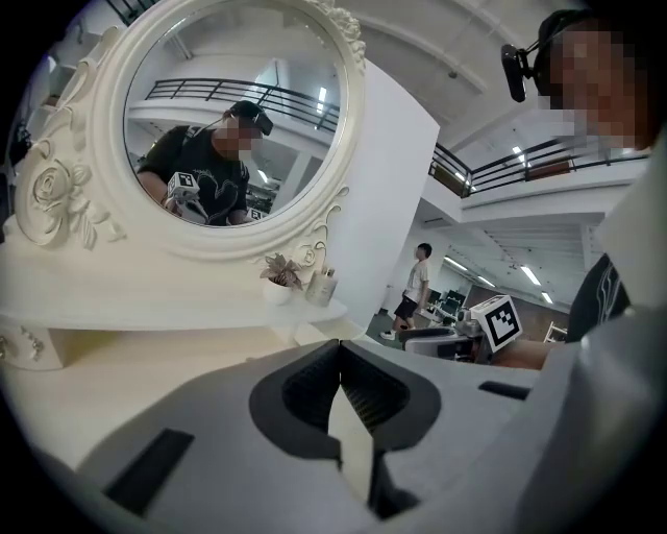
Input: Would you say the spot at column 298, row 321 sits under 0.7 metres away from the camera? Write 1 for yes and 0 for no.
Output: 1
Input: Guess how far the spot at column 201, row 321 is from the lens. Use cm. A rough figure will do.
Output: Around 16 centimetres
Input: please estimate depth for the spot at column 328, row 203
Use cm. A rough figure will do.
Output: Around 40 centimetres
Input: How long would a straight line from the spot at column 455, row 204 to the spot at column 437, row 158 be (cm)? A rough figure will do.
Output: Around 108 centimetres
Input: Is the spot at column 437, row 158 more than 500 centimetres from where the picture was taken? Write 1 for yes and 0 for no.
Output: 0
